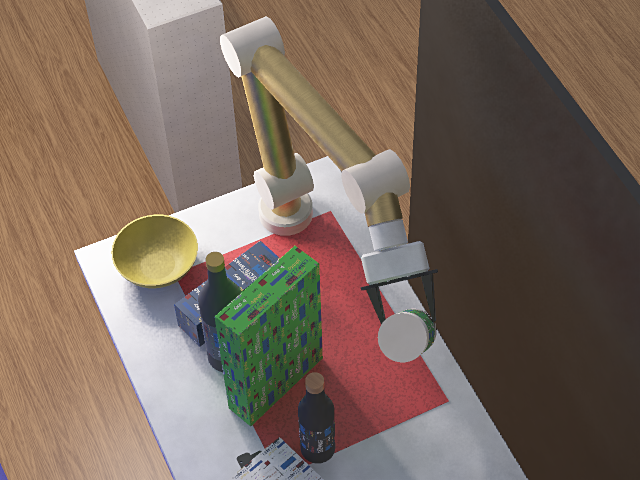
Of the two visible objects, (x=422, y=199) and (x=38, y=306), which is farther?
(x=38, y=306)

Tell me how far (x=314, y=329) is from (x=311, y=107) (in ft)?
1.249

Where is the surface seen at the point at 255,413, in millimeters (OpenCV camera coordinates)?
(-111, 299, 2388)

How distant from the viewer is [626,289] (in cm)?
216.5

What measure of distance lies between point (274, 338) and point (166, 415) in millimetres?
287

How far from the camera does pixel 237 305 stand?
219.4cm

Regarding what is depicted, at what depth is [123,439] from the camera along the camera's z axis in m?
3.411

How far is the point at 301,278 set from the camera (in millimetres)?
2222

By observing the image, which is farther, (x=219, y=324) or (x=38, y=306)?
(x=38, y=306)

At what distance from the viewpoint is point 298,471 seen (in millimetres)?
2335

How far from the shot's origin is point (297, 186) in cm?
255.6

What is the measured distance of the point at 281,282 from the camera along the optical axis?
87.33 inches

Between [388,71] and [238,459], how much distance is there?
6.478 ft

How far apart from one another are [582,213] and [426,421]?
469mm

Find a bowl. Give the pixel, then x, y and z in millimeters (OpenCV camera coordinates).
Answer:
(154, 251), at (-314, 22, 2623)

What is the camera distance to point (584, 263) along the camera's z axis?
2.279m

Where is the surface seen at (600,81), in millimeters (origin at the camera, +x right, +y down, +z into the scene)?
(824, -465, 4064)
